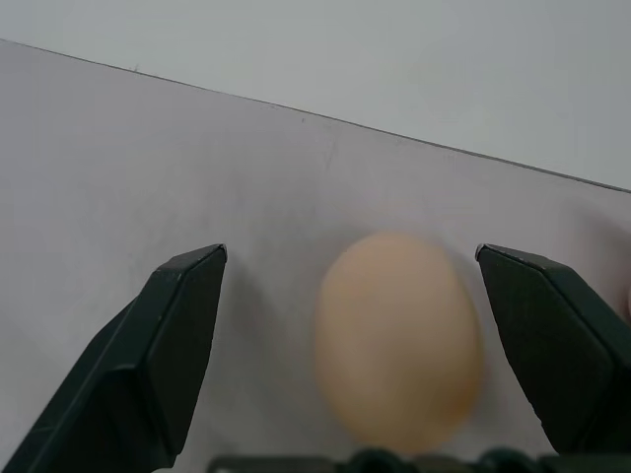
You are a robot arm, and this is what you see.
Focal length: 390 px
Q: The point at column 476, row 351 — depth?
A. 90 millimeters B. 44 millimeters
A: A.
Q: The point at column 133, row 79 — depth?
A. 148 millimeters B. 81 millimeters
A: A.
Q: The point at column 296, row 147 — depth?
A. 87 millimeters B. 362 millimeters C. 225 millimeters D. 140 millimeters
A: D.
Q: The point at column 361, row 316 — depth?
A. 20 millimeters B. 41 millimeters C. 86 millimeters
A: C.
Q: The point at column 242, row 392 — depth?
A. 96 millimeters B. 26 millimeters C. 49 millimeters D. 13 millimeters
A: A.
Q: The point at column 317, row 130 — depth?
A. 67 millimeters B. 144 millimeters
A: B.
